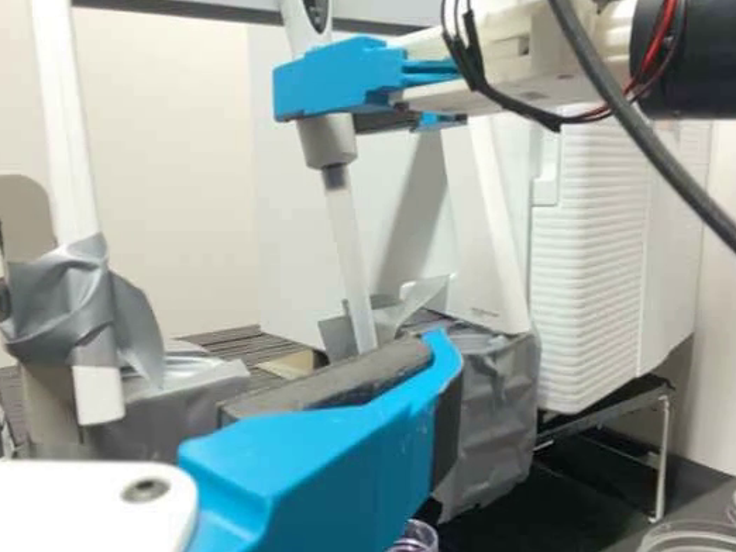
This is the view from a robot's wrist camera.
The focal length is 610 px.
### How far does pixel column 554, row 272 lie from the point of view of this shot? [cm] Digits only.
46.9

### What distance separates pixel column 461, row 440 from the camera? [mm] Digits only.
427

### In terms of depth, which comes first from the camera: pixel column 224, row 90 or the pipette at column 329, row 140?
pipette at column 329, row 140

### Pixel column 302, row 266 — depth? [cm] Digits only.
65.7

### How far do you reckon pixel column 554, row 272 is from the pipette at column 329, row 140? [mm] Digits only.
217

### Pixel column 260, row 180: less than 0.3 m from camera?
no

